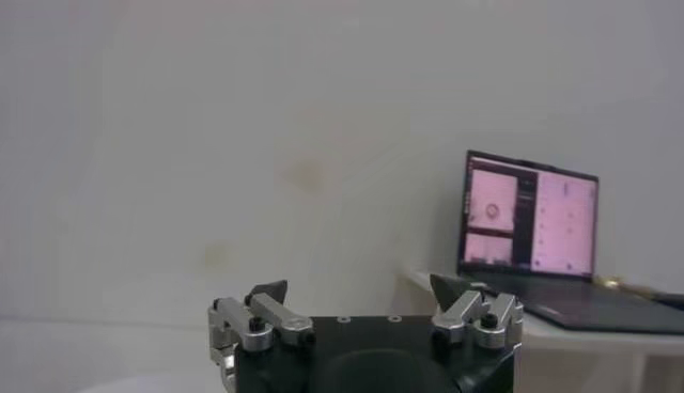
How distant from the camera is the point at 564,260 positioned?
76.1 cm

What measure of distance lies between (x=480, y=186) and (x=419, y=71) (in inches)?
10.93

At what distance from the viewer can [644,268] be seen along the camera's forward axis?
0.91 m

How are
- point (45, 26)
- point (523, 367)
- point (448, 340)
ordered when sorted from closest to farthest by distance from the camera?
1. point (448, 340)
2. point (45, 26)
3. point (523, 367)

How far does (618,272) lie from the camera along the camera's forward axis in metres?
0.89

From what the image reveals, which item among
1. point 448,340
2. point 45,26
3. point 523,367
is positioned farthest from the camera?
point 523,367

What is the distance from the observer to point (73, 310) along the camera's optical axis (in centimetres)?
62.4

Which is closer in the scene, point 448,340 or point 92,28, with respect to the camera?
point 448,340

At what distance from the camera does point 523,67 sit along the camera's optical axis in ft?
2.65

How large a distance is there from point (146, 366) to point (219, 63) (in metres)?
0.53

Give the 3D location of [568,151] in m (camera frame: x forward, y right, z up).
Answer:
(0.844, 0.540, 0.126)

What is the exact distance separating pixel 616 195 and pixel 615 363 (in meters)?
0.42

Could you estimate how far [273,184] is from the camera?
0.70 metres

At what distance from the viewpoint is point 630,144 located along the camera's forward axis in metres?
0.88

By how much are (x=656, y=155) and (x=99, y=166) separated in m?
1.28

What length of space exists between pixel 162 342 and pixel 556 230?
0.81 metres

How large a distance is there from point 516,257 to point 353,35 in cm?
57.0

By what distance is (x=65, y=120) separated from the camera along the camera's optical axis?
2.046 feet

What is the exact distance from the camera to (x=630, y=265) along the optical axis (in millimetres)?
894

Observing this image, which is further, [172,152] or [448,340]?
[172,152]

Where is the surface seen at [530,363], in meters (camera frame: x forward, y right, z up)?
(0.805, 0.429, -0.370)

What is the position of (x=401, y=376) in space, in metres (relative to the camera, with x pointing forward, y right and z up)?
(0.126, 0.020, -0.062)
